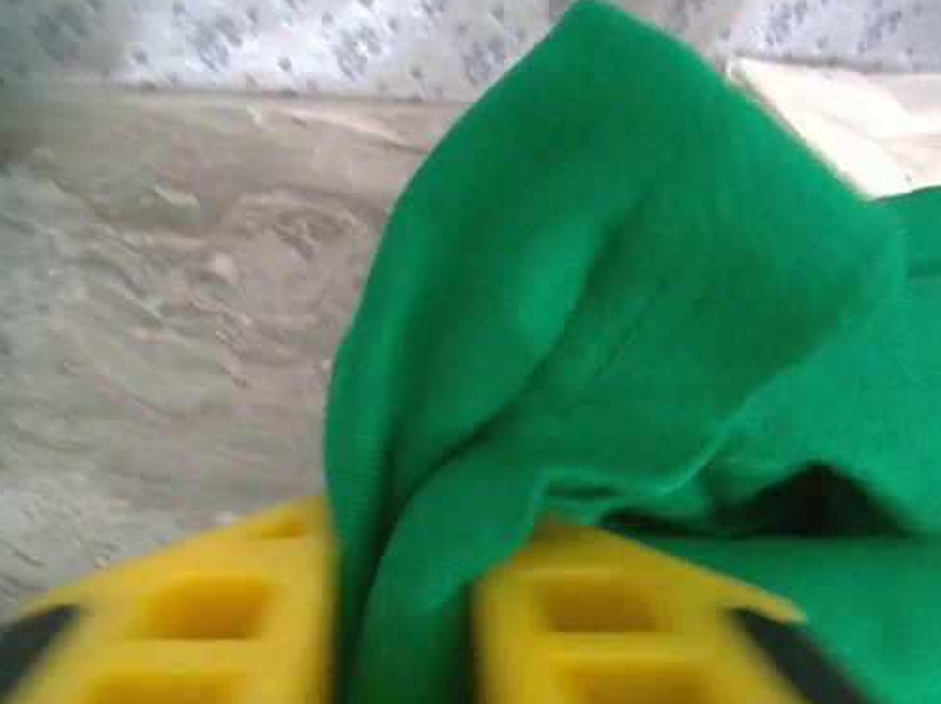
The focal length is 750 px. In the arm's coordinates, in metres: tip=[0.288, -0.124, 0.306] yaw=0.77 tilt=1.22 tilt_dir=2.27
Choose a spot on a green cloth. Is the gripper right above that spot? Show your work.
Green cloth: pixel (637, 320)
Spot straight below the gripper: (402, 534)
Gap right in the picture ≈ 0.020 m
Gap up in the picture ≈ 0.012 m
Picture right, in the arm's axes = (cos(yaw), sin(yaw)) = (cos(0.77), sin(0.77)) = (0.718, 0.696)
Picture up, in the arm's axes = (-sin(yaw), cos(yaw)) = (-0.696, 0.718)
Move = gap right × picture right + gap up × picture up = 0.020 × (0.718, 0.696) + 0.012 × (-0.696, 0.718) = (0.006, 0.023) m
New position = tip + move = (0.288, -0.124) + (0.006, 0.023) = (0.294, -0.101) m
Length of the move = √(0.006² + 0.023²) = 0.024 m
Lined up (within 0.02 m)? 0.024 ≥ 0.02, so no
